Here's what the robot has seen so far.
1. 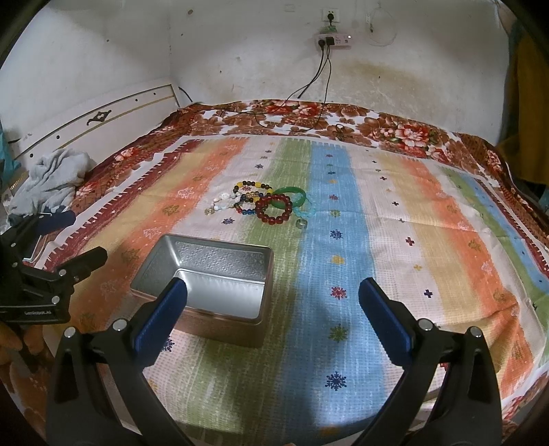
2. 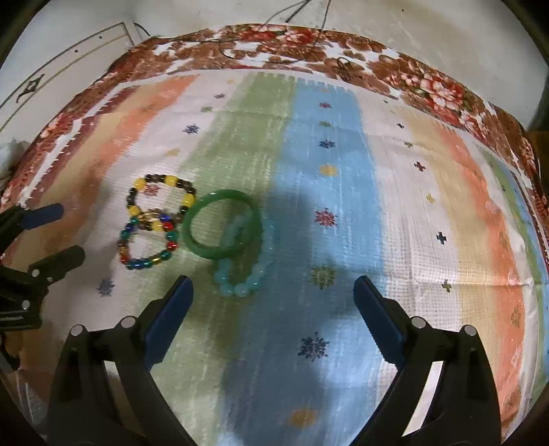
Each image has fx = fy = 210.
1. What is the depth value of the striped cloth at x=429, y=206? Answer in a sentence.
The camera is separated from the striped cloth at x=429, y=206 by 21.0 centimeters.
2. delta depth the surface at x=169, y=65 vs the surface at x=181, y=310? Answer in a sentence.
The camera's distance to the surface at x=169, y=65 is greater than its distance to the surface at x=181, y=310 by 36.2 centimeters.
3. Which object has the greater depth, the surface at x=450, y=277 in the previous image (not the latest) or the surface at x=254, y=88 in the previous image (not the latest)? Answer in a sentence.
Measured from the camera, the farther of the surface at x=450, y=277 in the previous image (not the latest) and the surface at x=254, y=88 in the previous image (not the latest) is the surface at x=254, y=88 in the previous image (not the latest).
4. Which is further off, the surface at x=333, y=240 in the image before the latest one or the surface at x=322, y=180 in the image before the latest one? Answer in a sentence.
Of the surface at x=333, y=240 in the image before the latest one and the surface at x=322, y=180 in the image before the latest one, the camera is farther from the surface at x=322, y=180 in the image before the latest one.
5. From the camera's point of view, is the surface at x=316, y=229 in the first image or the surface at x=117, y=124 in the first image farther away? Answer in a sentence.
Between the surface at x=316, y=229 in the first image and the surface at x=117, y=124 in the first image, the one that lies farther from the camera is the surface at x=117, y=124 in the first image.
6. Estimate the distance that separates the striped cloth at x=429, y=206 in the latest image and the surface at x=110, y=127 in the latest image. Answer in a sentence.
The 3D distance between the striped cloth at x=429, y=206 in the latest image and the surface at x=110, y=127 in the latest image comes to 53.4 centimeters.
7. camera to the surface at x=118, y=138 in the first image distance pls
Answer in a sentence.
The range from the camera to the surface at x=118, y=138 in the first image is 74.0 centimeters.
